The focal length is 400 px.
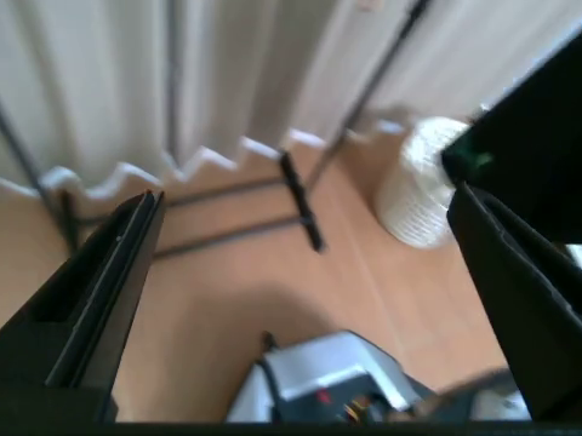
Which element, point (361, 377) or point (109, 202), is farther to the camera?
point (109, 202)

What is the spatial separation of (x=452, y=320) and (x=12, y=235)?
4.806 ft

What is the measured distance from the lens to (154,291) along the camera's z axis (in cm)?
118.8

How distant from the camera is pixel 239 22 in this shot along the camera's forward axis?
2.983 ft

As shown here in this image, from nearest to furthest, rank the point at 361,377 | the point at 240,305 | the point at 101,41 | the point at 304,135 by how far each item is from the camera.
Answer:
the point at 101,41 < the point at 361,377 < the point at 240,305 < the point at 304,135

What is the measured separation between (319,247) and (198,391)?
23.54 inches

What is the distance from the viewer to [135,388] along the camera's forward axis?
3.492 feet

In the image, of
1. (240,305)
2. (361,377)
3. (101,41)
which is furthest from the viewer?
(240,305)

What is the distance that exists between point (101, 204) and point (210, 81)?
21.80 inches

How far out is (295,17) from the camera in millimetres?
988

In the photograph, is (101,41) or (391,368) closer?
(101,41)

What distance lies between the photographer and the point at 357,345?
1024mm

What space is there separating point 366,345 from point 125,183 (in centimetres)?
92.3

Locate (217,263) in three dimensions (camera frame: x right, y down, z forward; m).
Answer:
(-0.240, 0.147, 1.276)

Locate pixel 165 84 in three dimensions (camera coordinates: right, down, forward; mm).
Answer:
(-306, -326, 946)

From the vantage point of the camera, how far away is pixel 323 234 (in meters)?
1.42

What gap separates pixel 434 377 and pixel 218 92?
1129 mm

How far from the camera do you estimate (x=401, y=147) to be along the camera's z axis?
5.585 ft

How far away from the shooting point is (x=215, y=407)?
3.594 ft

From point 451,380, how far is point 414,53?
3.499ft

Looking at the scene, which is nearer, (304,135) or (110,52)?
(110,52)

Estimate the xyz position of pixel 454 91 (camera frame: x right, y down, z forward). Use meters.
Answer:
(0.645, -0.504, 1.586)

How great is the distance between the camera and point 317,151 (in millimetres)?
1573
